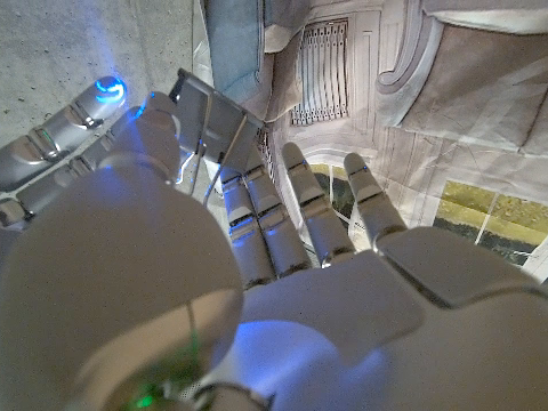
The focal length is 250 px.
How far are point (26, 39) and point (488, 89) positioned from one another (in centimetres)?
78.1

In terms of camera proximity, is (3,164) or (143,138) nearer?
(143,138)

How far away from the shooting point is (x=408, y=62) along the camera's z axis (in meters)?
0.46

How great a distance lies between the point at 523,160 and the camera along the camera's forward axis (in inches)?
15.02

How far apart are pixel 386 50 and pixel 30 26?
625 millimetres

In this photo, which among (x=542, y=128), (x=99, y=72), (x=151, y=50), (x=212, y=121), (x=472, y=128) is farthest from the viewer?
(x=151, y=50)

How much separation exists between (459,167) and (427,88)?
0.472 ft

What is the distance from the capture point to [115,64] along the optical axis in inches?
22.95

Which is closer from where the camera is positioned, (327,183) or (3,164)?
(3,164)

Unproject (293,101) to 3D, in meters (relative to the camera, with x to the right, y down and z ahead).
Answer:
(0.046, -0.218, 0.584)

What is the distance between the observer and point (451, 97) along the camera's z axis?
439 mm

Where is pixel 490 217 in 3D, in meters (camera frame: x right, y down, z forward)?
(0.370, 0.019, 0.426)

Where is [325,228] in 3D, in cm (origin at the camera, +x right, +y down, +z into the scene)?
(2.5, 1.1, 12.2)

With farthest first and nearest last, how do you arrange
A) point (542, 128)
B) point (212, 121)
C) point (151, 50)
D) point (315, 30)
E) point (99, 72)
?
1. point (151, 50)
2. point (99, 72)
3. point (315, 30)
4. point (542, 128)
5. point (212, 121)

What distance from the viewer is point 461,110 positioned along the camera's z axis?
428mm

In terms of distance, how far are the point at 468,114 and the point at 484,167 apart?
0.09 meters

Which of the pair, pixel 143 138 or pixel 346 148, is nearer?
pixel 143 138

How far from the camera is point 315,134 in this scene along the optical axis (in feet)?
2.04

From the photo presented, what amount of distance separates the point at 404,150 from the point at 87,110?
1.721 feet

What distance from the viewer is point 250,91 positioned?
0.74 metres

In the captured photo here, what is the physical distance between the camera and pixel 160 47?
0.65 metres

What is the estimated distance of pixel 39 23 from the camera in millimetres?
466

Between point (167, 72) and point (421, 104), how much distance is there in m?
0.61
